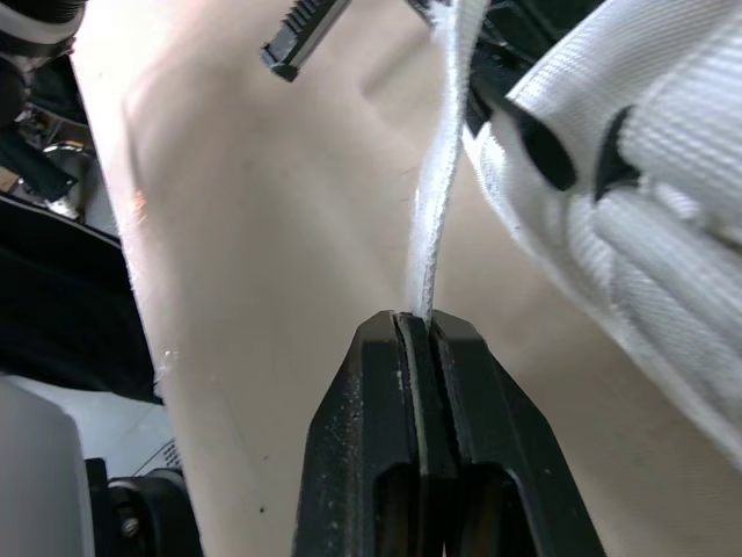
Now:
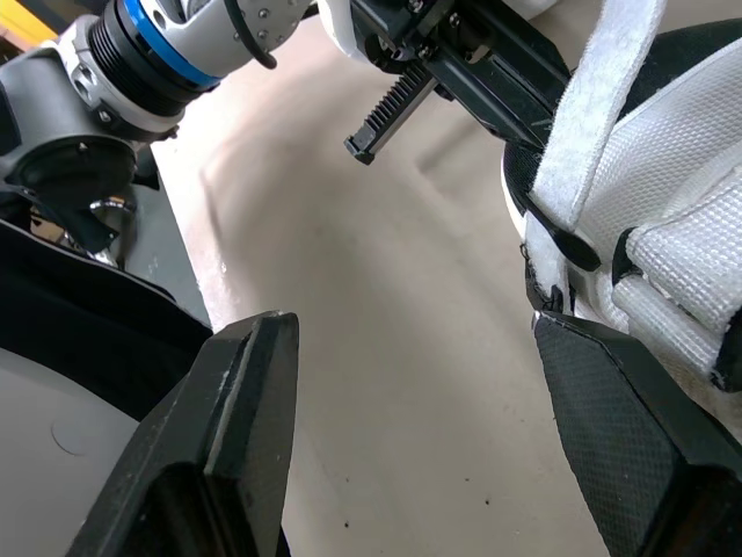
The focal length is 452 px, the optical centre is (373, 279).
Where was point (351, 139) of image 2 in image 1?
[267, 47]
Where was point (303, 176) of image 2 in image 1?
[231, 104]
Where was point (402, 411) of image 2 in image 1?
hidden
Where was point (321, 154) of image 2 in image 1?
[252, 78]
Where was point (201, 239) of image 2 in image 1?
[119, 180]
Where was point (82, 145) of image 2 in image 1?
out of view
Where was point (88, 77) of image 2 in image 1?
out of view
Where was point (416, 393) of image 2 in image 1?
hidden
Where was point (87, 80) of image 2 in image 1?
out of view
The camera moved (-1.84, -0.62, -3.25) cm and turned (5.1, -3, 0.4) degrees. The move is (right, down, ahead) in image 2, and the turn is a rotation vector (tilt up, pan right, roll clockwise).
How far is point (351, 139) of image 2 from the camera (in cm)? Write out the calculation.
Match in image 1: (267, 47)
Lens distortion: small
With the camera's turn undone = (267, 47) rotated by (-5.1, 3, -0.4) degrees = (294, 98)
Parallax in x = 294 - 351 = -57 px
Pixels from centre = 294 - 373 = -79 px
Depth = (focal length · move right - pixels from centre · move ahead) / parallax = (452 · (-1.84) - (-79) · (-3.25)) / (-57) = (-831.68 - 256.75) / (-57) = -1088.43 / (-57) = 19.1 cm
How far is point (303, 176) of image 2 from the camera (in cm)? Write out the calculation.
Match in image 1: (231, 104)
Lens distortion: small
With the camera's turn undone = (231, 104) rotated by (-5.1, 3, -0.4) degrees = (259, 152)
Parallax in x = 259 - 303 = -44 px
Pixels from centre = 259 - 373 = -114 px
Depth = (focal length · move right - pixels from centre · move ahead) / parallax = (452 · (-1.84) - (-114) · (-3.25)) / (-44) = (-831.68 - 370.5) / (-44) = -1202.18 / (-44) = 27.3 cm
